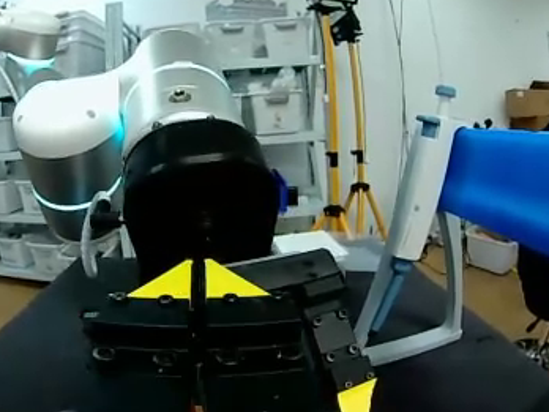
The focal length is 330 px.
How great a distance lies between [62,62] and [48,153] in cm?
181.4

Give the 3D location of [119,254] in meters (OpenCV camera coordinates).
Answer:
(-0.940, 0.333, 1.895)

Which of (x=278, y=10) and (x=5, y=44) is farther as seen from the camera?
(x=278, y=10)

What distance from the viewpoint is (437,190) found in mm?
250

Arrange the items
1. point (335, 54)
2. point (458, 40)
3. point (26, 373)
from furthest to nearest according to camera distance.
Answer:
point (458, 40) > point (335, 54) > point (26, 373)

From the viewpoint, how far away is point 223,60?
5.485 ft

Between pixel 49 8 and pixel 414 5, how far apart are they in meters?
3.04

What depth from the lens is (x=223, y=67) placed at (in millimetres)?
1645

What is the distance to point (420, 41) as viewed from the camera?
2.35 metres

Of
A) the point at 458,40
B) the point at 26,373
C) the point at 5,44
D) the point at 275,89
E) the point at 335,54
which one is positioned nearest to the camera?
the point at 26,373

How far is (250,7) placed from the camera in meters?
2.08

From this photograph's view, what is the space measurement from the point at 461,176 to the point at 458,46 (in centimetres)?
296.3

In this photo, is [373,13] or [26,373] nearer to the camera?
[26,373]

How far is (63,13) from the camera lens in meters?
1.42

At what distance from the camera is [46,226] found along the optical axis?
202.1 centimetres

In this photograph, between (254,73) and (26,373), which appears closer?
(26,373)

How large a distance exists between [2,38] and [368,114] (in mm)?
2376

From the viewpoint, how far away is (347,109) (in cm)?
232.9

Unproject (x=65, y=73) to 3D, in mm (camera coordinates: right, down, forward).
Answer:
(-1196, -745, 1533)

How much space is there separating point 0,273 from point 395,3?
3.71 meters

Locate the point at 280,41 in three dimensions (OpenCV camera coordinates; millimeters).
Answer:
(59, -898, 1692)

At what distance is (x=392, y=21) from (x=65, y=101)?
106.12 inches

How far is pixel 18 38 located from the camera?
39.0cm
